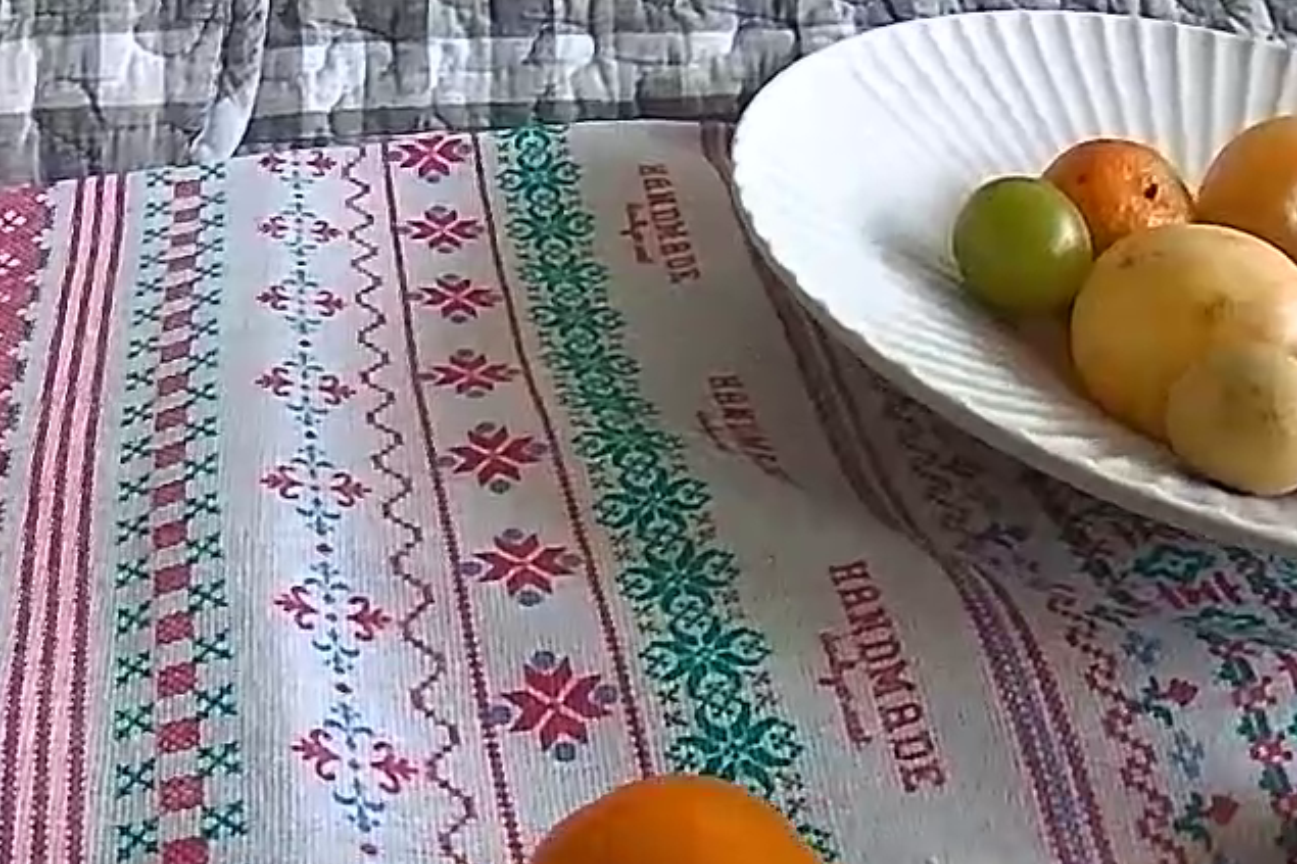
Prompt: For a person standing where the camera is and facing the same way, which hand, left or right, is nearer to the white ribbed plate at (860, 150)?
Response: right

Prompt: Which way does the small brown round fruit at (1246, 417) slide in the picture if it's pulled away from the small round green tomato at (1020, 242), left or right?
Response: right

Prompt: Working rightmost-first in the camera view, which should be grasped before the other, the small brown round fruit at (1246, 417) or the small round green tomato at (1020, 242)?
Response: the small brown round fruit

